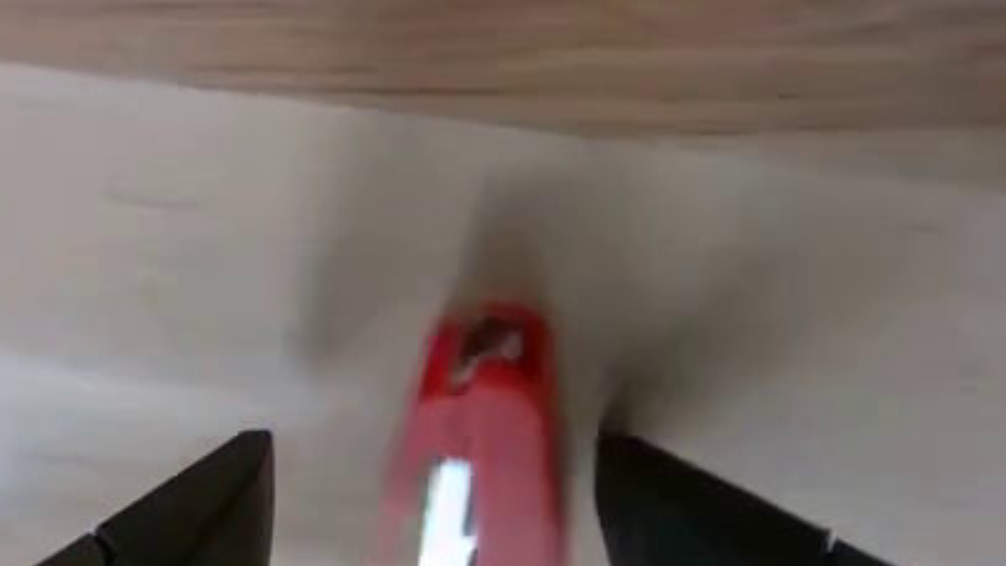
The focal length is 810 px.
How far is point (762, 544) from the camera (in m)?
0.072
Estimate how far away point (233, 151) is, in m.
0.102
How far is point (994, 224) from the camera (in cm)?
8.8
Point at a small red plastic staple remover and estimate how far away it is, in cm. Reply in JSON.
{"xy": [474, 454], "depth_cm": 9.4}
